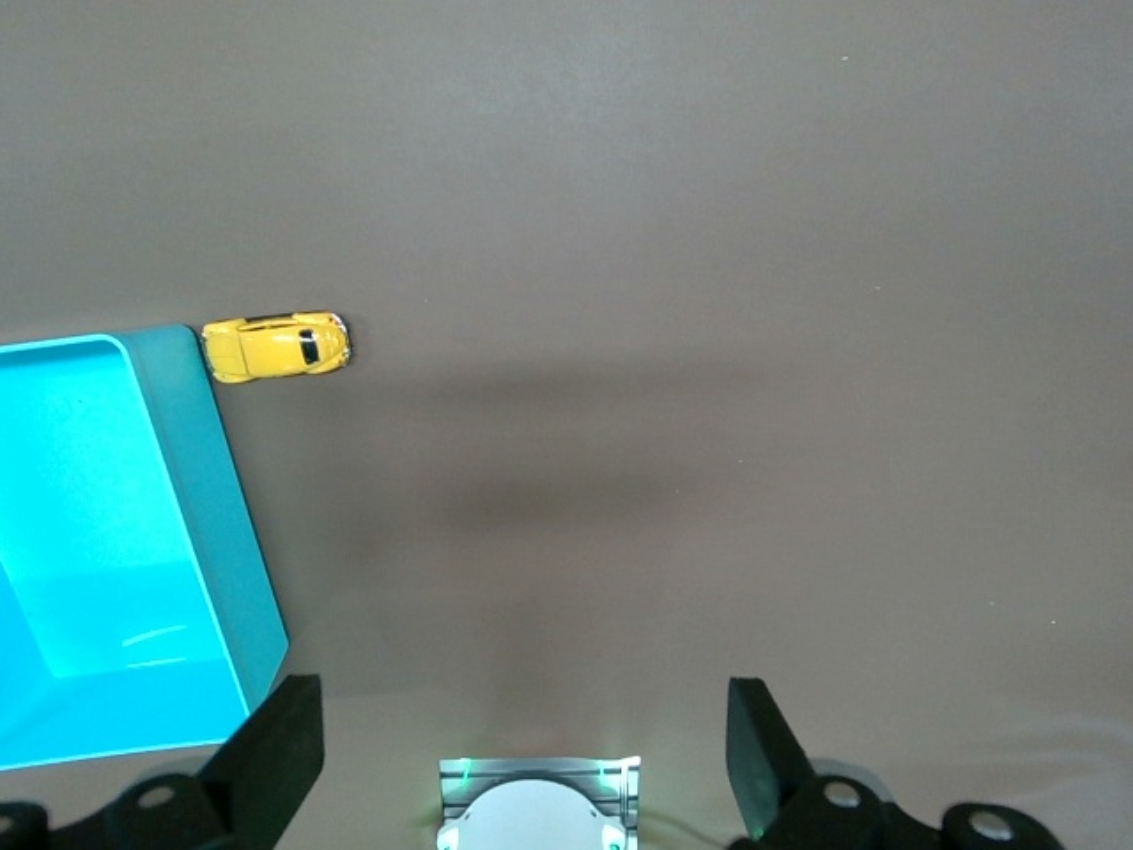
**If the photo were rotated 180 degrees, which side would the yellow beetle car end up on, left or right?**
right

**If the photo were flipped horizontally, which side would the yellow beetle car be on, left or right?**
right

